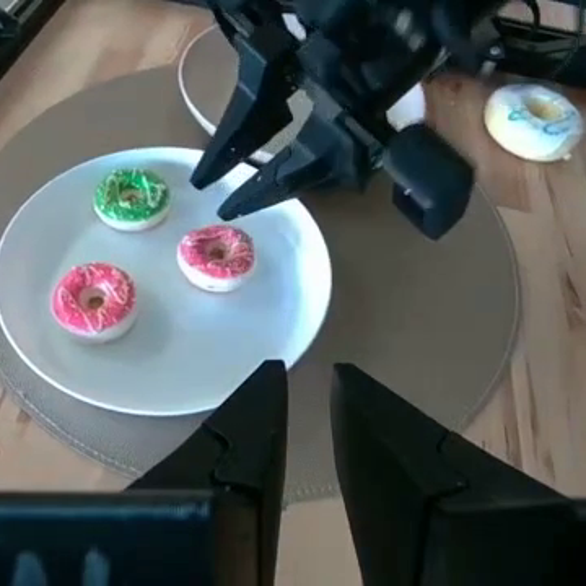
Turning the picture 90 degrees anticlockwise into portrait, which half would hold the plate at 204,336, the bottom or top?
A) bottom
B) top
A
Suppose the wrist-camera picture is spun 180 degrees. Of the pink-and-white donut at 95,292 or the green donut at 131,197, which ends up closer to the image's bottom?
A) the pink-and-white donut
B) the green donut
B
